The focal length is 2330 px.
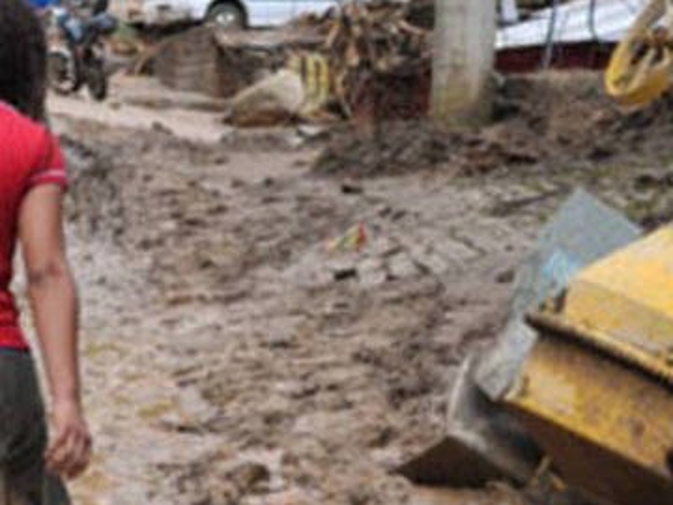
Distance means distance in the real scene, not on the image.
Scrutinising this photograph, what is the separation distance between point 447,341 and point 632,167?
5290mm

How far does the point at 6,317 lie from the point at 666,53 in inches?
132

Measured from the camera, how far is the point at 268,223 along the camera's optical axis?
561 inches

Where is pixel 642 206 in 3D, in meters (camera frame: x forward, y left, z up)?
(11.74, -1.53, 0.23)

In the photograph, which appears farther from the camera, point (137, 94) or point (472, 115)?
point (137, 94)

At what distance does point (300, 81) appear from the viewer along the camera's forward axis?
24228 millimetres

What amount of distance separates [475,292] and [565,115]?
278 inches

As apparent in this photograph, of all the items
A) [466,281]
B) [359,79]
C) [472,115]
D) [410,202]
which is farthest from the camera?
[359,79]

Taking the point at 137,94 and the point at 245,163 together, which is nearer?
the point at 245,163

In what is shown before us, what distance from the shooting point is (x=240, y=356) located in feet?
32.5

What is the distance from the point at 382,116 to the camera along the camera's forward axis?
20.5 meters

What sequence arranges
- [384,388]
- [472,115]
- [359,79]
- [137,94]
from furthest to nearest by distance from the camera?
[137,94], [359,79], [472,115], [384,388]

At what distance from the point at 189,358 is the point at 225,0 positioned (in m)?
25.9

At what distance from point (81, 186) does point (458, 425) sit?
399 inches

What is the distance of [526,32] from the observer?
82.0ft

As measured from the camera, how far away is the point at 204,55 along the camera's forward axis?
1182 inches

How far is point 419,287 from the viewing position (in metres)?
10.7

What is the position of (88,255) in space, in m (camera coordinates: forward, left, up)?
(13.90, 1.48, -0.02)

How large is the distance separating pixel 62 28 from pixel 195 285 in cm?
1466

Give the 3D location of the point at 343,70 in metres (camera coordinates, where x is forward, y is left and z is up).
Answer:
(23.16, -0.06, 1.80)

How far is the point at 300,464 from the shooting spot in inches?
304

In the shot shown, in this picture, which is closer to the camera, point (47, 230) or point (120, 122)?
point (47, 230)

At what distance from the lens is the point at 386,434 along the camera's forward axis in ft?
26.2
